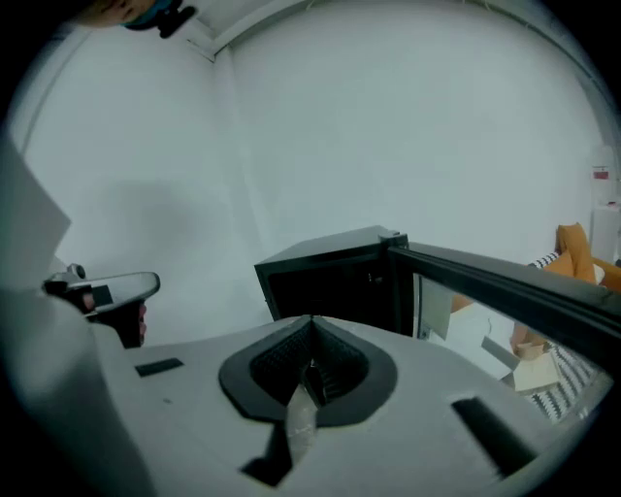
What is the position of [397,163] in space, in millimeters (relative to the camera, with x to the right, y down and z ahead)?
(360, -345, 516)

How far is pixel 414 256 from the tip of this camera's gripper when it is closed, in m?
0.214

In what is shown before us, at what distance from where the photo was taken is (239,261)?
0.748 meters

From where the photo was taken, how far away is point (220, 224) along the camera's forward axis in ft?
2.220

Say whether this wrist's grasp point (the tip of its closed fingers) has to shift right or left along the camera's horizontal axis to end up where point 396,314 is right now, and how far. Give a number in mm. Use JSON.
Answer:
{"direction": "right", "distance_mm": 203}

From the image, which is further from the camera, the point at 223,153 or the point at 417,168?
the point at 223,153

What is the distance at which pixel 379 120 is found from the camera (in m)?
0.483

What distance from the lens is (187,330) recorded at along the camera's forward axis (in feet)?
1.371

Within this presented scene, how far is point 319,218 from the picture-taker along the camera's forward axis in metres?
0.671

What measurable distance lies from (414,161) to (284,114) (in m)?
0.650

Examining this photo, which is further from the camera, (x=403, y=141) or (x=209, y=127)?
(x=209, y=127)

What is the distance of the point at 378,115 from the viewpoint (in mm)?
477

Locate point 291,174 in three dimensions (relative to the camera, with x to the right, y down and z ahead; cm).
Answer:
(-9.4, -34.0, 65.3)

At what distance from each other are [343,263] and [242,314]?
646mm

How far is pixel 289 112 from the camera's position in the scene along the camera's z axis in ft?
1.882

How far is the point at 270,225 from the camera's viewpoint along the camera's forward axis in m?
0.742

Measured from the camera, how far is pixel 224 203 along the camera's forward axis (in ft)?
2.339

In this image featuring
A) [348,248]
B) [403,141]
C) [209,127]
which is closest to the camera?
[348,248]

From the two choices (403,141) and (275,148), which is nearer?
(403,141)

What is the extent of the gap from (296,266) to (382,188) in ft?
1.597

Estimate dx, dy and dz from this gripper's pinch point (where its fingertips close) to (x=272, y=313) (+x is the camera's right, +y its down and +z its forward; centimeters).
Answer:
(-11.6, 15.8, 32.1)

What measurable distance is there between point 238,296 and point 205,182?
60.5 cm

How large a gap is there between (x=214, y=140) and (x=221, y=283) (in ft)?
2.682

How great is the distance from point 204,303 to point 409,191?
990 millimetres

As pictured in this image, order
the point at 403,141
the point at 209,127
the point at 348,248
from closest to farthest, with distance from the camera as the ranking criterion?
the point at 348,248, the point at 403,141, the point at 209,127

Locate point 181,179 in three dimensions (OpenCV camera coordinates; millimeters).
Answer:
(-575, -296, 492)

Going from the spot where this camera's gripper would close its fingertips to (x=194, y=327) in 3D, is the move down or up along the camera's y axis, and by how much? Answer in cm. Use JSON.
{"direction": "down", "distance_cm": 27.4}
